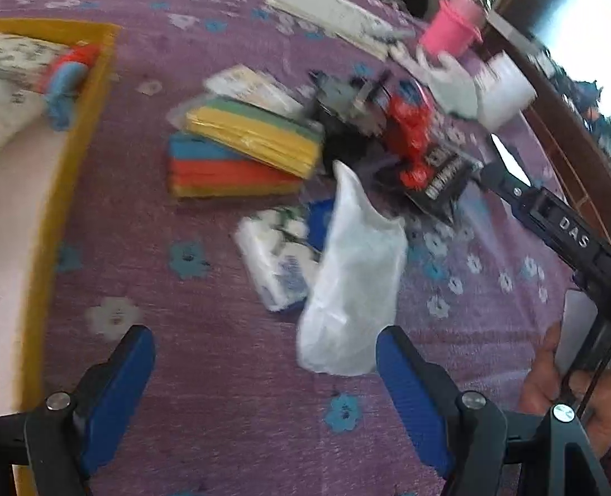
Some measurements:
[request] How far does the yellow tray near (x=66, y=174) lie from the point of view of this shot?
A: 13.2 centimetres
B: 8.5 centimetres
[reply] A
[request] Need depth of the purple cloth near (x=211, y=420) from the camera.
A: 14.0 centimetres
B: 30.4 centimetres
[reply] A
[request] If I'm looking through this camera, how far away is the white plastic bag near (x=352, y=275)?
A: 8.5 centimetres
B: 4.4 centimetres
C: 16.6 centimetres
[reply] C
